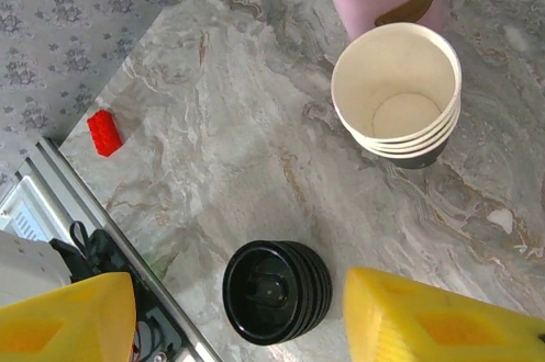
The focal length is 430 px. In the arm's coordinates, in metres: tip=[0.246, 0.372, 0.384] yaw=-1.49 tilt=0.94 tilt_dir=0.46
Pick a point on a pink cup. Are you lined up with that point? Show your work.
Pink cup: pixel (398, 2)
Spot straight below the gripper: (418, 302)
Offset right in the image ≈ 0.036 m (as if seen from straight overhead; perspective puts the point's pixel left of the landing spot)
Offset up in the image ≈ 0.240 m
Image right, in the arm's axes = (cos(yaw), sin(yaw)) = (cos(-1.49), sin(-1.49)) = (0.081, -0.997)
Image up, in the arm's axes = (-sin(yaw), cos(yaw)) = (0.997, 0.081)
Move = offset right × image right + offset up × image up = 0.036 × (0.081, -0.997) + 0.240 × (0.997, 0.081) = (0.242, -0.016) m
Target = tip + move = (0.246, 0.372) + (0.242, -0.016) = (0.488, 0.356) m
Distance to move = √(0.242² + (-0.016)²) = 0.243 m
Lined up (within 0.02 m)? 0.243 ≥ 0.02, so no
